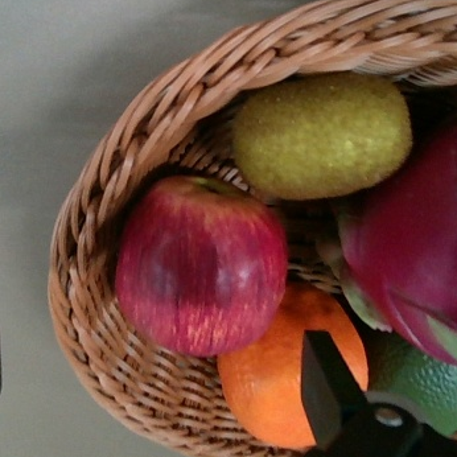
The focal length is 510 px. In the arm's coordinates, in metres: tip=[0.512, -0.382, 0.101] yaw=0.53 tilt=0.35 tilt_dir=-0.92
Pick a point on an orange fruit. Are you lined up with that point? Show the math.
Orange fruit: at (285, 379)
Going straight down, the gripper lands at: (152, 303)
Gap right in the picture ≈ 0.055 m
Gap up in the picture ≈ -0.053 m
Picture right, in the arm's axes = (cos(yaw), sin(yaw)) = (cos(0.53), sin(0.53)) = (0.863, 0.506)
Picture up, in the arm's axes = (-sin(yaw), cos(yaw)) = (-0.506, 0.863)
Move = gap right × picture right + gap up × picture up = 0.055 × (0.863, 0.506) + (-0.053) × (-0.506, 0.863) = (0.074, -0.018) m
Goal = tip + move = (0.512, -0.382) + (0.074, -0.018) = (0.586, -0.400) m
Distance to move = √(0.074² + (-0.018)²) = 0.076 m
Lined up (within 0.02 m)? 0.076 ≥ 0.02, so no
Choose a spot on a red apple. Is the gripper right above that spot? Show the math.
Red apple: at (201, 264)
Going straight down, the gripper lands at: (152, 303)
Gap right in the picture ≈ 0.017 m
Gap up in the picture ≈ 0.015 m
Picture right, in the arm's axes = (cos(yaw), sin(yaw)) = (cos(0.53), sin(0.53)) = (0.863, 0.506)
Picture up, in the arm's axes = (-sin(yaw), cos(yaw)) = (-0.506, 0.863)
Move = gap right × picture right + gap up × picture up = 0.017 × (0.863, 0.506) + 0.015 × (-0.506, 0.863) = (0.007, 0.022) m
Goal = tip + move = (0.512, -0.382) + (0.007, 0.022) = (0.519, -0.360) m
Distance to move = √(0.007² + 0.022²) = 0.023 m
Lined up (within 0.02 m)? 0.023 ≥ 0.02, so no
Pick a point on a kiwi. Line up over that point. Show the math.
Kiwi: at (322, 135)
Going straight down, the gripper lands at: (152, 303)
Gap right in the picture ≈ 0.061 m
Gap up in the picture ≈ 0.059 m
Picture right, in the arm's axes = (cos(yaw), sin(yaw)) = (cos(0.53), sin(0.53)) = (0.863, 0.506)
Picture up, in the arm's axes = (-sin(yaw), cos(yaw)) = (-0.506, 0.863)
Move = gap right × picture right + gap up × picture up = 0.061 × (0.863, 0.506) + 0.059 × (-0.506, 0.863) = (0.023, 0.082) m
Goal = tip + move = (0.512, -0.382) + (0.023, 0.082) = (0.535, -0.300) m
Distance to move = √(0.023² + 0.082²) = 0.085 m
Already lined up (within 0.02 m)? 0.085 ≥ 0.02, so no
